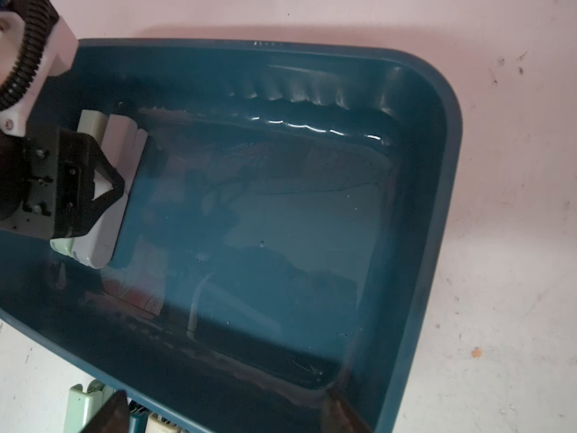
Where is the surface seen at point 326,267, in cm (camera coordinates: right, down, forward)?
(2.8, 3.9, 25.6)

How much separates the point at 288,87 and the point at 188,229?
0.476 ft

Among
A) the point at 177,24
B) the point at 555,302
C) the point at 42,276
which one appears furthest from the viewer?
the point at 177,24

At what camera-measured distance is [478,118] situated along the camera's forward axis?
0.26 meters

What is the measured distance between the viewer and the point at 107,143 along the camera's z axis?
0.27 m

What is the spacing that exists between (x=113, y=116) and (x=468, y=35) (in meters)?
0.31

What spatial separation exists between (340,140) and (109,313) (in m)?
0.26

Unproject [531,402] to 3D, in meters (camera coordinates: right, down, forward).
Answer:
(0.152, 0.113, 0.224)

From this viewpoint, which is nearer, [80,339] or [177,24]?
[80,339]

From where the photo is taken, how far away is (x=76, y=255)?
260 millimetres

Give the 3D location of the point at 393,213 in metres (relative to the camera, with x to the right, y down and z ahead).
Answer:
(0.077, -0.001, 0.253)

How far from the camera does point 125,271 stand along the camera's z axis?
0.911ft

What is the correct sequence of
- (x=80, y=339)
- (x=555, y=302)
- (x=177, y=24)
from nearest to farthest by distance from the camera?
(x=80, y=339)
(x=555, y=302)
(x=177, y=24)

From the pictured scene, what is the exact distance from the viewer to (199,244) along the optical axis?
273 millimetres

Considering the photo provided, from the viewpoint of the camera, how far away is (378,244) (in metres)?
0.25

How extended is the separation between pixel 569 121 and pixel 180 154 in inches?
11.81

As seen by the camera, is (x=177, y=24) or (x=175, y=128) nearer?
(x=175, y=128)

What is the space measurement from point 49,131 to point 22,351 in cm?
26.8

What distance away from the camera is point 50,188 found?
0.17 meters

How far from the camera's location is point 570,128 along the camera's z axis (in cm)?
25.4

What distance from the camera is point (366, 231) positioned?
258mm

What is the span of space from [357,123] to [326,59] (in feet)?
0.21

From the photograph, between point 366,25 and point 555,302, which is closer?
point 555,302
